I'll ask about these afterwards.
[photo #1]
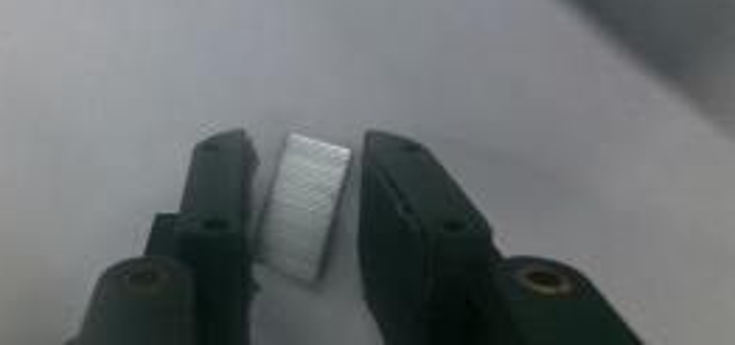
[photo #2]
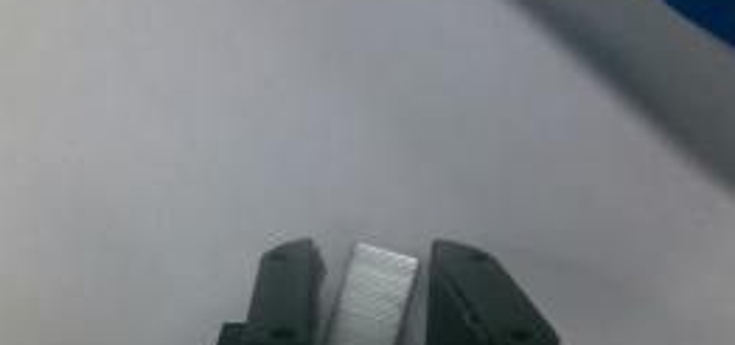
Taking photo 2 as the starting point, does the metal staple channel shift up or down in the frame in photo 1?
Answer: up
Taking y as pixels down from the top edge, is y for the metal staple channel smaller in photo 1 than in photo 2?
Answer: yes
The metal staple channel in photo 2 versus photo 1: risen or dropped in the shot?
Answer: dropped
